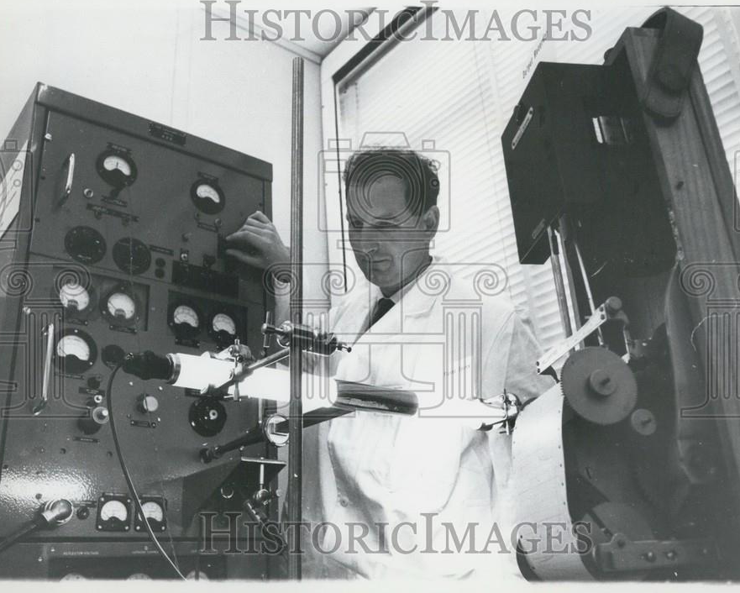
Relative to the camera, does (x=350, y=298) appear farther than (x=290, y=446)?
Yes

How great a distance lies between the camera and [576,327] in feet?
5.37

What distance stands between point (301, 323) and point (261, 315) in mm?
123

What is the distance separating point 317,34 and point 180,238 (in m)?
0.58

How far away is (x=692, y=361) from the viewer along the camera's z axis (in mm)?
1528

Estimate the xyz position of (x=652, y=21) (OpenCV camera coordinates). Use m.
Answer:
(0.57, -0.56, 1.64)

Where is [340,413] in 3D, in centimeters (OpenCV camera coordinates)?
(-6, 25, 174)

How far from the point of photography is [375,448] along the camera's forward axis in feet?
5.63

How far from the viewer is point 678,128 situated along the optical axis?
5.06ft

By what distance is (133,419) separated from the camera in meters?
1.61

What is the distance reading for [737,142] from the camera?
5.50ft

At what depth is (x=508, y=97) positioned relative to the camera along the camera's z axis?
1888 mm

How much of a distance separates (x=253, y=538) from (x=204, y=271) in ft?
1.86

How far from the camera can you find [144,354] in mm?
1639

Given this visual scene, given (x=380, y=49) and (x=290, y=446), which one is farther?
(x=380, y=49)

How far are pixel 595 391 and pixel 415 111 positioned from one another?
34.9 inches

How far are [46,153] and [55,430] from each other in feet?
1.80

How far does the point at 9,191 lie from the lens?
1657 mm

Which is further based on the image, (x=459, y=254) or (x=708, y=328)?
(x=459, y=254)

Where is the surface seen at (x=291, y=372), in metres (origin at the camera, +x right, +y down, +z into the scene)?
(-0.15, 0.14, 1.56)

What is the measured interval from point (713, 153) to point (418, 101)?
74cm
